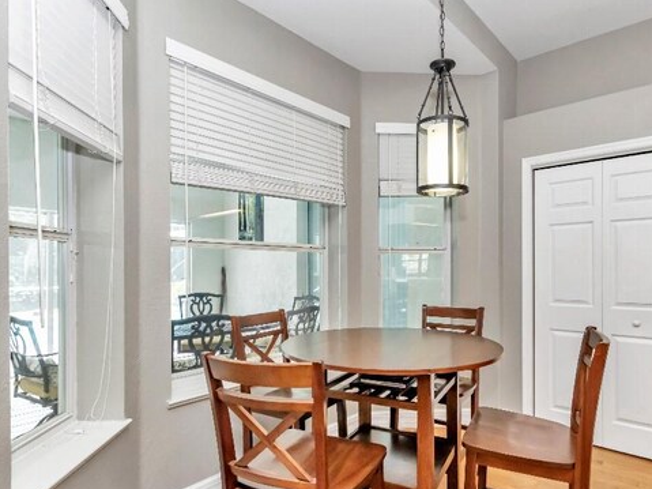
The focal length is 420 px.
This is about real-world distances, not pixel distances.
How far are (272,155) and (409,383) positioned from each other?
164 centimetres

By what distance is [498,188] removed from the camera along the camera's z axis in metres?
3.26

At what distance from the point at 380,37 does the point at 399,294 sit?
189cm

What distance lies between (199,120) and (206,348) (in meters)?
1.27

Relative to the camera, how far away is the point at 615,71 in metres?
3.13

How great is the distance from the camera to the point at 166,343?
2.19 meters

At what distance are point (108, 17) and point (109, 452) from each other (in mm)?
1824

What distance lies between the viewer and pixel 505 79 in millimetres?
3409

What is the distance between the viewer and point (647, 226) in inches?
104

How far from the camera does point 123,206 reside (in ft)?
6.50

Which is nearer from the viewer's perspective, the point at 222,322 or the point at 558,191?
the point at 222,322

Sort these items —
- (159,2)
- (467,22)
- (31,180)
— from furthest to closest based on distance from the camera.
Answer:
1. (467,22)
2. (159,2)
3. (31,180)

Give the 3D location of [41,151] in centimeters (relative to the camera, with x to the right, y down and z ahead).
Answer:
(-111, -36, 179)

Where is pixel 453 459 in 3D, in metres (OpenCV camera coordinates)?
(0.62, 1.04, 1.95)

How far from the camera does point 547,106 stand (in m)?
3.45

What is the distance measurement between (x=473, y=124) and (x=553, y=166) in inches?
28.0

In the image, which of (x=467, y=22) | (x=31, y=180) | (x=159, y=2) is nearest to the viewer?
(x=31, y=180)

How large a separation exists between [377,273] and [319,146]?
1063mm

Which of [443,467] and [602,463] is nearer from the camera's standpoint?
[443,467]

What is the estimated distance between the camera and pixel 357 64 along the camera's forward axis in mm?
3311

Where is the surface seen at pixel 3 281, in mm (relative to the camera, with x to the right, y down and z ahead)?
(-891, 106, 1259)

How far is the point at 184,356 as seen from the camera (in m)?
2.40
